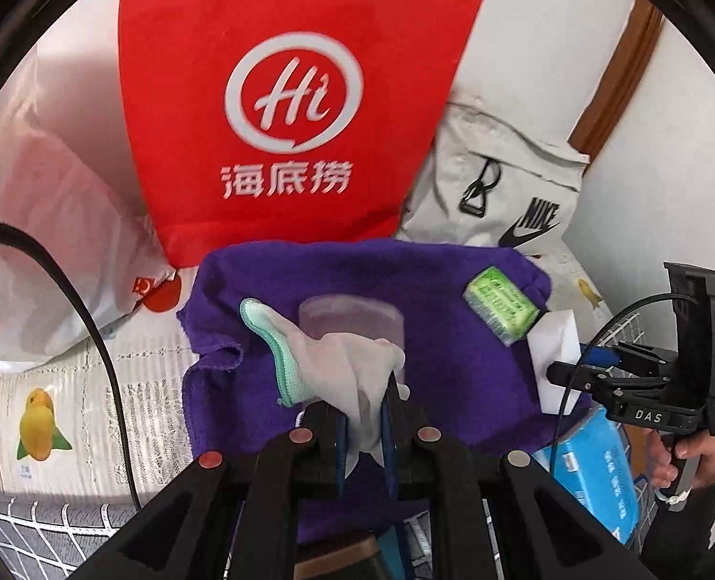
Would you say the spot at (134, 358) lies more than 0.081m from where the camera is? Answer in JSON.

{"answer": true}

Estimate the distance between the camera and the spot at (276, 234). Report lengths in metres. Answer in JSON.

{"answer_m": 0.237}

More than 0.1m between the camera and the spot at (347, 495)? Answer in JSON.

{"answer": true}

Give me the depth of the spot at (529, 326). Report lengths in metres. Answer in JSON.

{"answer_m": 0.260}

